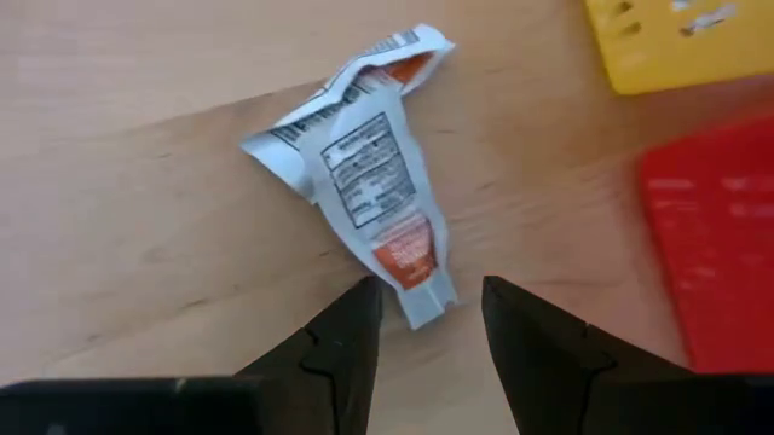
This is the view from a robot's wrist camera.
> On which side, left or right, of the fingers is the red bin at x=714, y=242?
right
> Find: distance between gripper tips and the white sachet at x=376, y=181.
0.03 m
